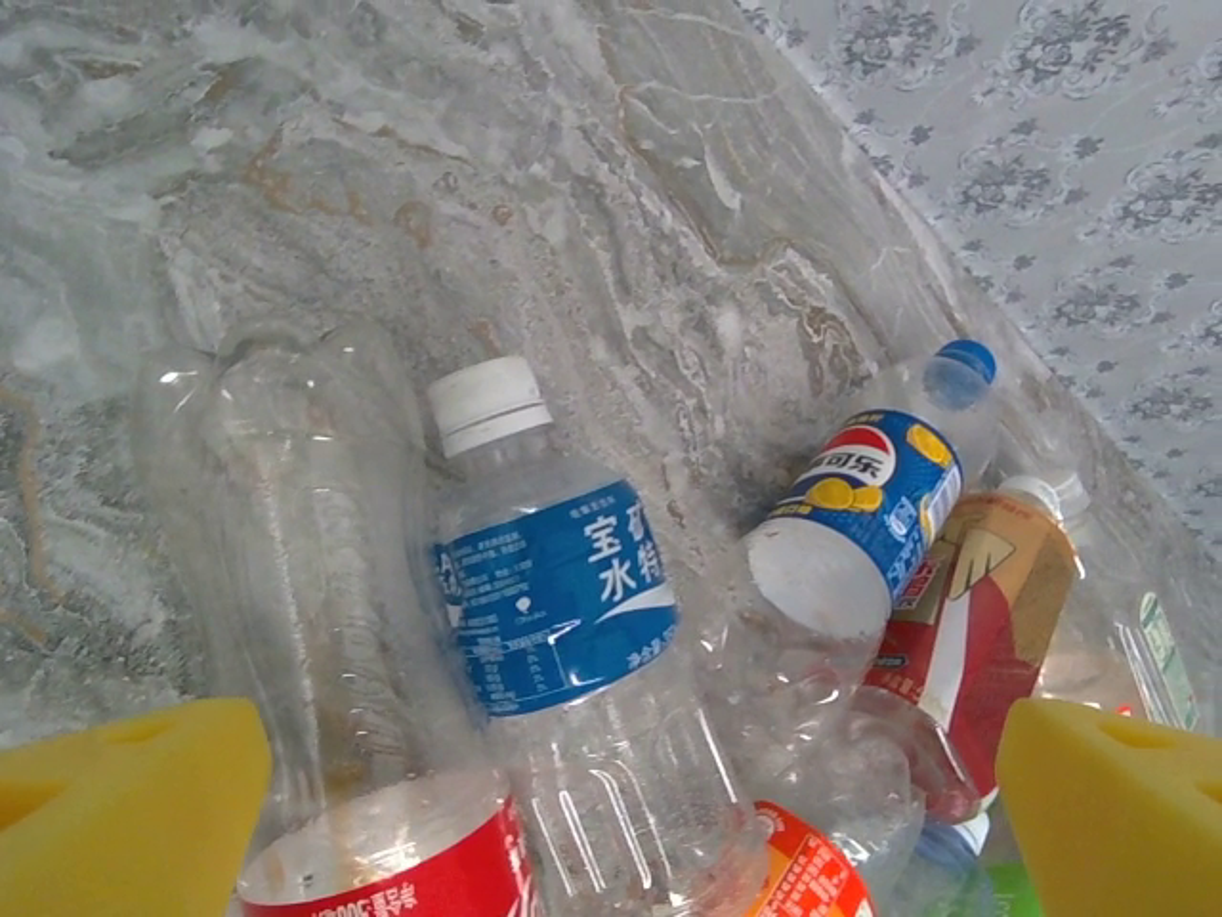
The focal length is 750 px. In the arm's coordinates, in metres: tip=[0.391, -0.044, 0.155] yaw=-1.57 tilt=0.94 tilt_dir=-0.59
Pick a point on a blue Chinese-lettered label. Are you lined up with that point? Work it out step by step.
Blue Chinese-lettered label: at (552, 602)
Going straight down, the gripper lands at: (320, 707)
Offset right in the image ≈ 0.037 m
Offset up in the image ≈ 0.025 m
Image right, in the arm's axes = (cos(yaw), sin(yaw)) = (cos(-1.57), sin(-1.57)) = (0.001, -1.000)
Image up, in the arm's axes = (-sin(yaw), cos(yaw)) = (1.000, 0.001)
Move = offset right * image right + offset up * image up = 0.037 * (0.001, -1.000) + 0.025 * (1.000, 0.001) = (0.025, -0.037) m
New position = tip + move = (0.391, -0.044) + (0.025, -0.037) = (0.416, -0.081) m
Length of the move = sqrt(0.025^2 + (-0.037)^2) = 0.045 m
Lined up (within 0.02 m)? 0.045 >= 0.02, so no
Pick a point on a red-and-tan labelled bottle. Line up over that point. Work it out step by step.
Red-and-tan labelled bottle: at (974, 612)
Going straight down, the gripper lands at: (320, 707)
Offset right in the image ≈ 0.220 m
Offset up in the image ≈ 0.032 m
Image right, in the arm's axes = (cos(yaw), sin(yaw)) = (cos(-1.57), sin(-1.57)) = (0.001, -1.000)
Image up, in the arm's axes = (-sin(yaw), cos(yaw)) = (1.000, 0.001)
Move = offset right * image right + offset up * image up = 0.220 * (0.001, -1.000) + 0.032 * (1.000, 0.001) = (0.032, -0.220) m
New position = tip + move = (0.391, -0.044) + (0.032, -0.220) = (0.423, -0.264) m
Length of the move = sqrt(0.032^2 + (-0.220)^2) = 0.222 m
Lined up already (within 0.02 m)? 0.222 >= 0.02, so no
